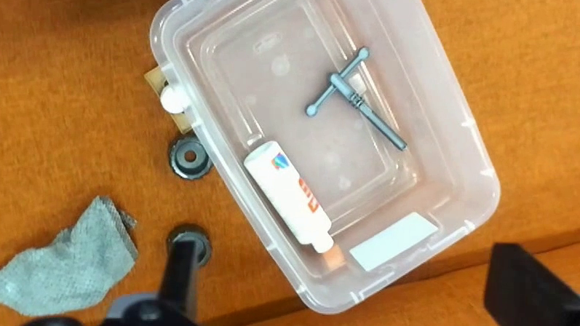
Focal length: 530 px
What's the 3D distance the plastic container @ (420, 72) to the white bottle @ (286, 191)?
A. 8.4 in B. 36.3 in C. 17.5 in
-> A
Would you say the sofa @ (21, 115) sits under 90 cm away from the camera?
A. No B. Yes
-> B
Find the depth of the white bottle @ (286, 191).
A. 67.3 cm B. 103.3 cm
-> A
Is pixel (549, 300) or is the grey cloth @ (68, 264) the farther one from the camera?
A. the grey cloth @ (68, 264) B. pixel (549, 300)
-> A
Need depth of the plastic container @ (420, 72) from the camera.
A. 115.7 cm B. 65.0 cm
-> B
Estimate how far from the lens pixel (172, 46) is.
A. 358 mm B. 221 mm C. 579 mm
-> C
